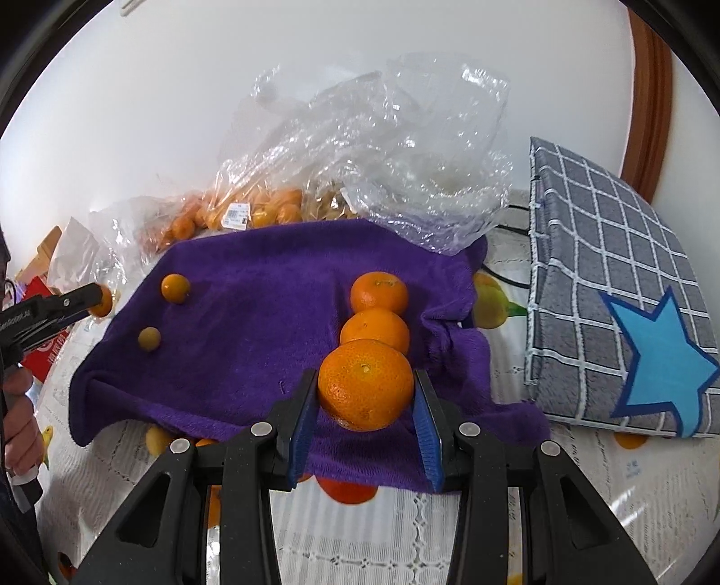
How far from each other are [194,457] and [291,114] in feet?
1.307

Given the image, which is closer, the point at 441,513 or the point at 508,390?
the point at 441,513

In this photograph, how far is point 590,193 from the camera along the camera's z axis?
21.0 centimetres

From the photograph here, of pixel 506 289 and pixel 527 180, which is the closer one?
pixel 506 289

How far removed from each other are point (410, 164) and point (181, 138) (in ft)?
1.341

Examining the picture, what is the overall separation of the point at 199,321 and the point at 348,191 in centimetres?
20.7

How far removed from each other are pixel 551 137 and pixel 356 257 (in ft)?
1.212

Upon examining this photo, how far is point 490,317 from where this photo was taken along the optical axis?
8.10 inches

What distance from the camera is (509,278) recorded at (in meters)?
0.231

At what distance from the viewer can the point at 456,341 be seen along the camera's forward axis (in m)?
0.164

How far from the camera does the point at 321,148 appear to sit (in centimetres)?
31.6

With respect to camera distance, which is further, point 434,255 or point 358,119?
point 358,119

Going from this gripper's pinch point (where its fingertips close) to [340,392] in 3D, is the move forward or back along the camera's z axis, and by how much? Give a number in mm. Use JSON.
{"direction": "back", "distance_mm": 29}

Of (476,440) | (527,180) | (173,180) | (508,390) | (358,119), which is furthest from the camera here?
(173,180)

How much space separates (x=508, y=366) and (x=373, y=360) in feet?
0.389

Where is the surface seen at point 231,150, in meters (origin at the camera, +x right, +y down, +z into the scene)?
(-0.210, -0.242, 0.346)

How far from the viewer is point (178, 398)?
0.572 feet

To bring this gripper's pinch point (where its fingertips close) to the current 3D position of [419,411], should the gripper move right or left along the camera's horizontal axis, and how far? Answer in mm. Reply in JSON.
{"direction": "right", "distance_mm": 19}

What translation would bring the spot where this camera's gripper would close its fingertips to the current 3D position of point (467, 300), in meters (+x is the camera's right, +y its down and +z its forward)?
(0.064, -0.040, 0.040)

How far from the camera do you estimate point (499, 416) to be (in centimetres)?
11.1

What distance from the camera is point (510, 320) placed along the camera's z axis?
20.0cm

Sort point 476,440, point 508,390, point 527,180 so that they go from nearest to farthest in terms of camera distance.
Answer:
point 476,440 → point 508,390 → point 527,180

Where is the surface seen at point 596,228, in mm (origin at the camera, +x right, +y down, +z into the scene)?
(230, -77, 197)

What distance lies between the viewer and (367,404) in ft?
0.322

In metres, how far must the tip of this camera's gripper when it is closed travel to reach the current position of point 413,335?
0.069

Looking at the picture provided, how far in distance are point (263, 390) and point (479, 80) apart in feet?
0.915

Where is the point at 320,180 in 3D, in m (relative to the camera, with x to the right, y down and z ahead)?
(-0.056, -0.156, 0.316)
